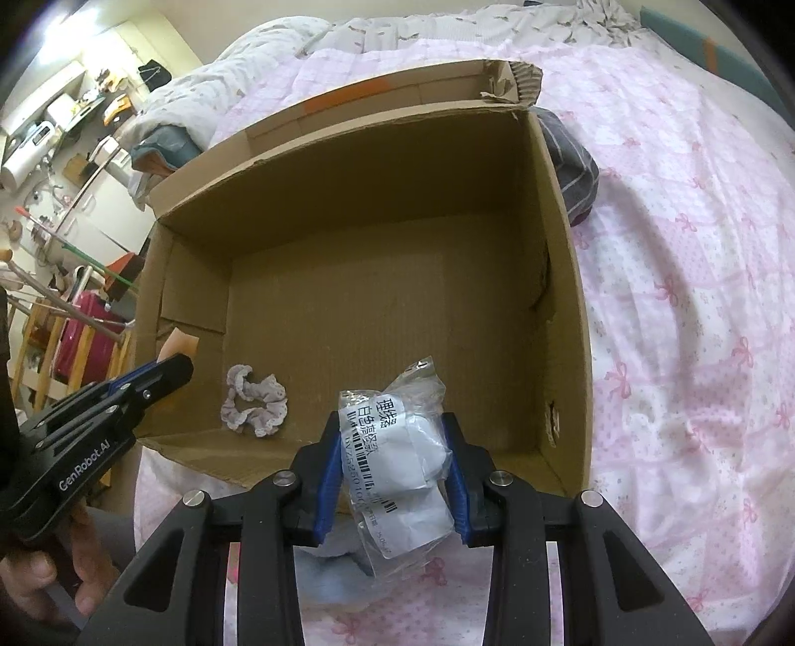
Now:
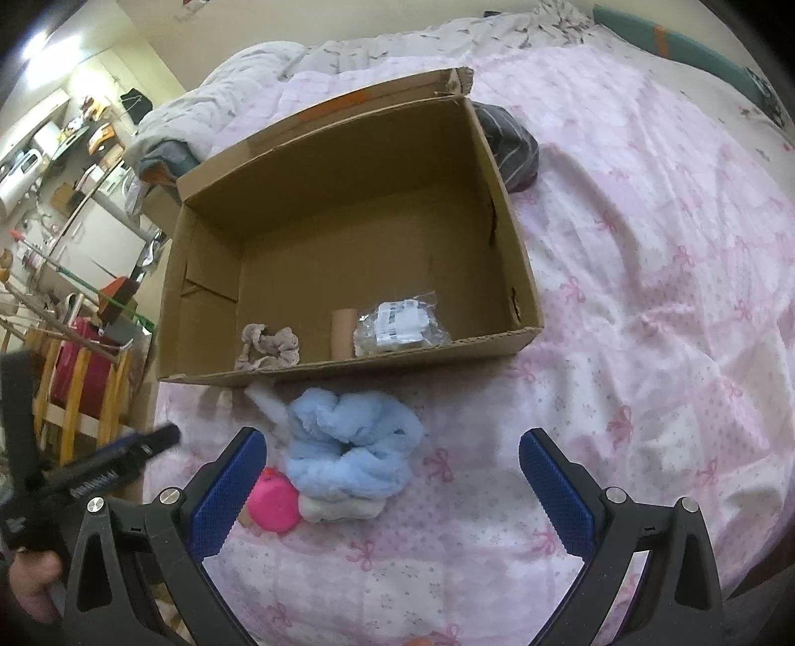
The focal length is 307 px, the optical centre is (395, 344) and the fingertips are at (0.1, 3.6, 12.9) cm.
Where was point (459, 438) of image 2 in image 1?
[456, 553]
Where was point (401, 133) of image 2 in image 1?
[434, 150]
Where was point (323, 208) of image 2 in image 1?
[326, 230]
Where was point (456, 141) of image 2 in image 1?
[505, 164]
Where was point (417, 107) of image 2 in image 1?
[460, 115]
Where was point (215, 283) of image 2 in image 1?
[195, 316]
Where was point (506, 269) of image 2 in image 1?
[551, 366]
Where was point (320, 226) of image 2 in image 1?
[320, 253]
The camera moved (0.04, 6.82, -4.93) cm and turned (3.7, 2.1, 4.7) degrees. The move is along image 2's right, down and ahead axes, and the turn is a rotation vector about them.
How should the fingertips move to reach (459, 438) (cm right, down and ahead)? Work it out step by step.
Same point in image 1: (456, 553)
Lens distortion: too large to triangulate
Estimated depth ≈ 19.2 cm
Right of the camera ≈ 4.2 cm
Down from the camera ≈ 6.1 cm
From the fingertips = (right, down, depth) - fingertips = (4.2, 6.1, 19.2) - (0.1, 3.6, 12.9) = (4.1, 2.5, 6.3) cm
Between the fingers? no
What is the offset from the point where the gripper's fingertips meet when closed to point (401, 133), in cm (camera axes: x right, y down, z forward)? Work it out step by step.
Same point in image 1: (434, 150)
Lens distortion: too large to triangulate
Estimated depth ≈ 20.2 cm
Right of the camera ≈ 0.5 cm
Down from the camera ≈ -16.8 cm
From the fingertips = (right, down, depth) - fingertips = (0.5, -16.8, 20.2) - (0.1, 3.6, 12.9) = (0.4, -20.4, 7.3) cm
Between the fingers? no
